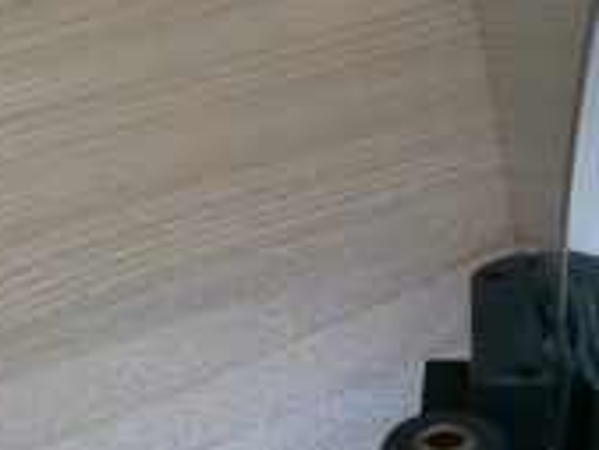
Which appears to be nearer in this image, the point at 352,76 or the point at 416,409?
the point at 416,409

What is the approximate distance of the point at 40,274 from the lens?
0.133 meters

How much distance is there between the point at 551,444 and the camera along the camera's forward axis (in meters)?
0.072

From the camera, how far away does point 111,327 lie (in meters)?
0.125

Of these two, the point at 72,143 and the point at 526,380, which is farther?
the point at 72,143

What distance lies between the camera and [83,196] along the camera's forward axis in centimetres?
14.1

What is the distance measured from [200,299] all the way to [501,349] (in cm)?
6.0

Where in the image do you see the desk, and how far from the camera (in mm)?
(72, 207), 140 mm

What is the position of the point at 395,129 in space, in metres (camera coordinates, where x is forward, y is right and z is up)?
(0.140, 0.018, 0.017)

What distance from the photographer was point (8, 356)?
125mm

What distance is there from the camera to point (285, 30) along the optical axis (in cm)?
15.9

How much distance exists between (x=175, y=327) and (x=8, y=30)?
7.9 cm

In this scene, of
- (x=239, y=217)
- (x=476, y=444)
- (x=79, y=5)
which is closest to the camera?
(x=476, y=444)

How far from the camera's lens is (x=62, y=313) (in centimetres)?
12.8

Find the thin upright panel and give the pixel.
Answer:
[536,47]

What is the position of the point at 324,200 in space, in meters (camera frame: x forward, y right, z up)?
(0.133, 0.005, 0.004)

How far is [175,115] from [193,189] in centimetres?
1.8

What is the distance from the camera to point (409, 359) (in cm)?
11.4
